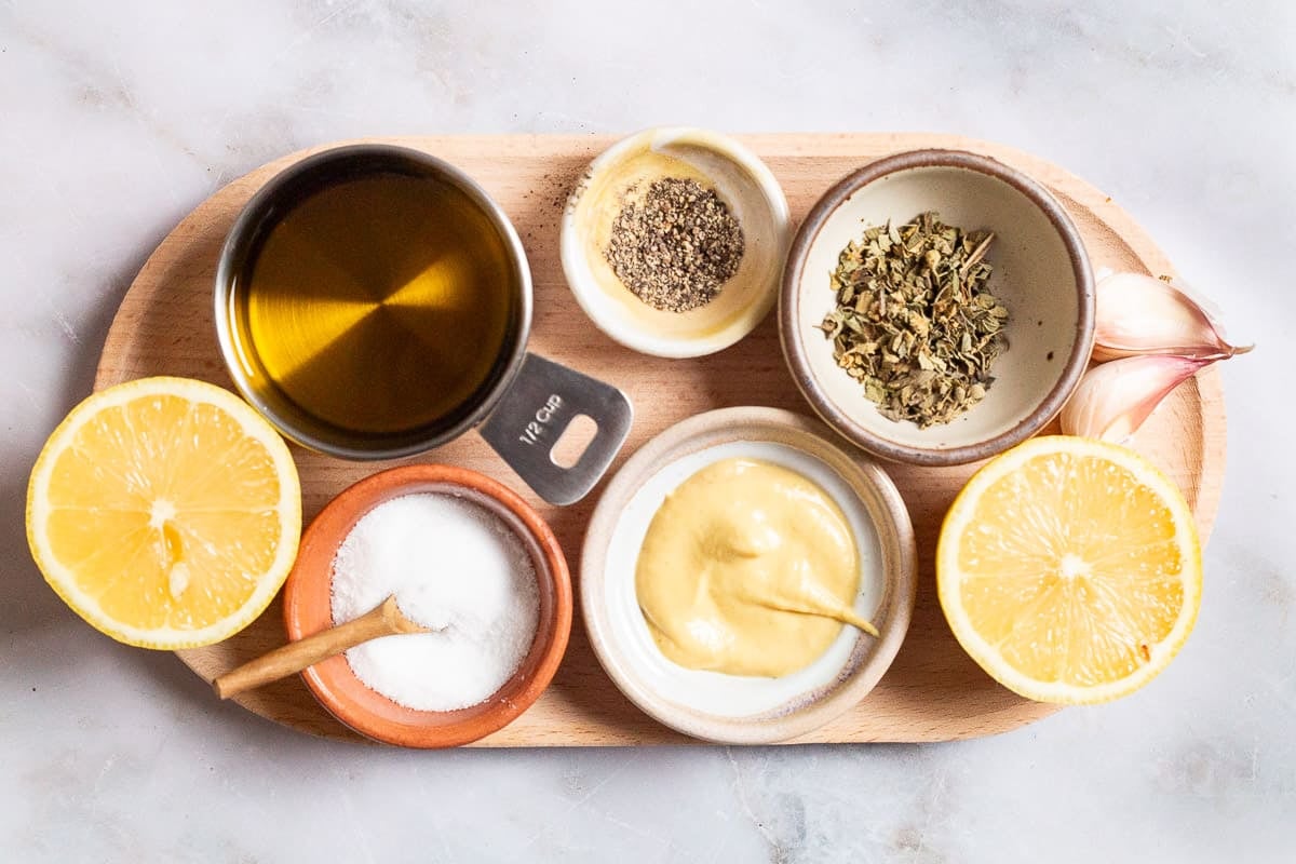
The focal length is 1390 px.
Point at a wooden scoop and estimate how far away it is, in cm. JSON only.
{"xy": [315, 649], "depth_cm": 31.7}
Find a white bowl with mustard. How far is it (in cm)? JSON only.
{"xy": [746, 577], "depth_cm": 32.7}
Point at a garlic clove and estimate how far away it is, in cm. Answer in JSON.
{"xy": [1125, 394], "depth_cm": 33.4}
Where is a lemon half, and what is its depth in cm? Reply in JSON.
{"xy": [164, 512], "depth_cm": 31.5}
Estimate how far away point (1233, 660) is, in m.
0.373
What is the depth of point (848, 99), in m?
0.373
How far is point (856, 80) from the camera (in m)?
0.373
